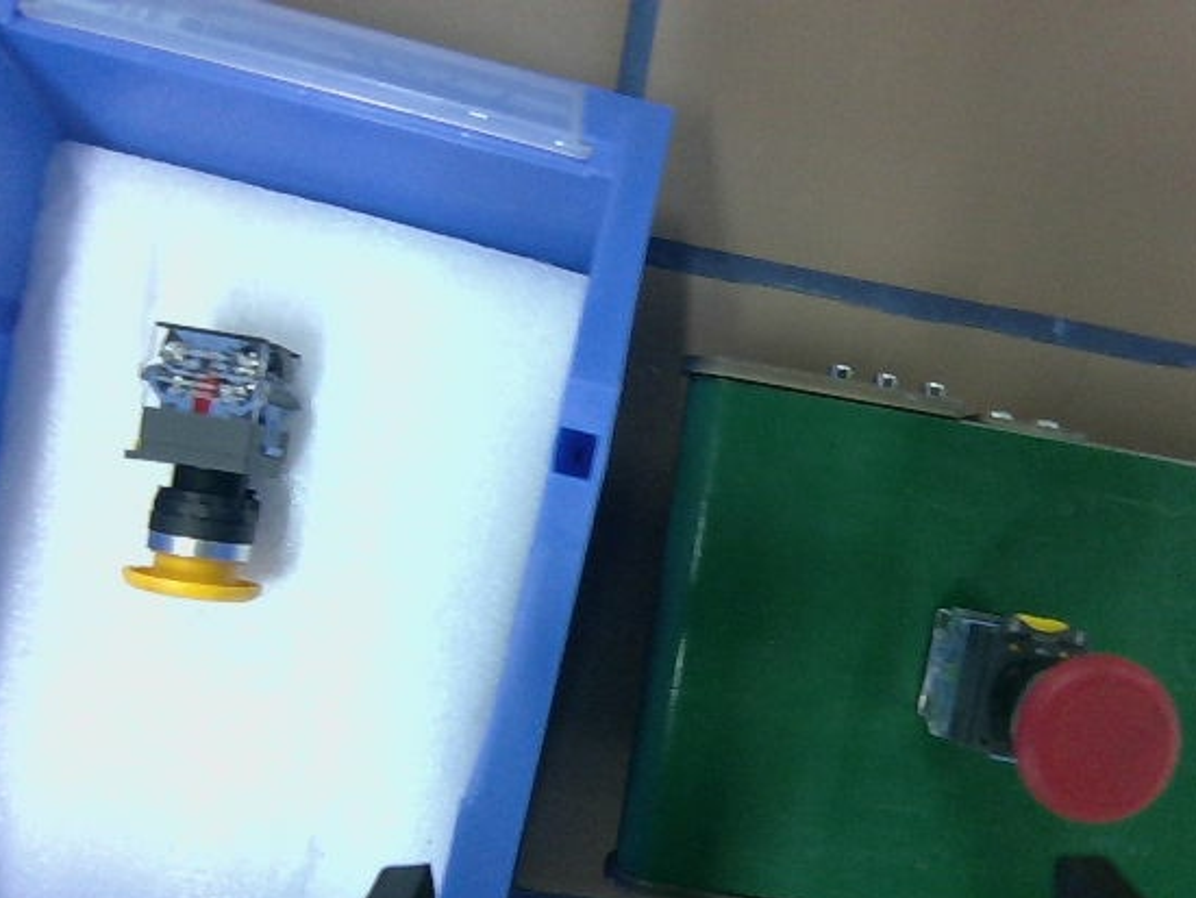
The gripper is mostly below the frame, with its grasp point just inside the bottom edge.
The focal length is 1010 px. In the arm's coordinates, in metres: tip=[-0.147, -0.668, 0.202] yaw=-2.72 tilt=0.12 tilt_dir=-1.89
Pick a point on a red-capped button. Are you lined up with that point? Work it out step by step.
Red-capped button: at (1094, 718)
Going straight down, the gripper lands at: (669, 709)
Offset right in the picture ≈ 0.095 m
Offset up in the picture ≈ 0.009 m
Picture right, in the arm's axes = (cos(yaw), sin(yaw)) = (cos(-2.72), sin(-2.72)) = (-0.912, -0.409)
Picture up, in the arm's axes = (-sin(yaw), cos(yaw)) = (0.409, -0.912)
Move = offset right · picture right + offset up · picture up = 0.095 · (-0.912, -0.409) + 0.009 · (0.409, -0.912) = (-0.083, -0.047) m
Target = tip + move = (-0.147, -0.668) + (-0.083, -0.047) = (-0.230, -0.715) m
Distance to move = √((-0.083)² + (-0.047)²) = 0.095 m
Lined up (within 0.02 m)? 0.095 ≥ 0.02, so no
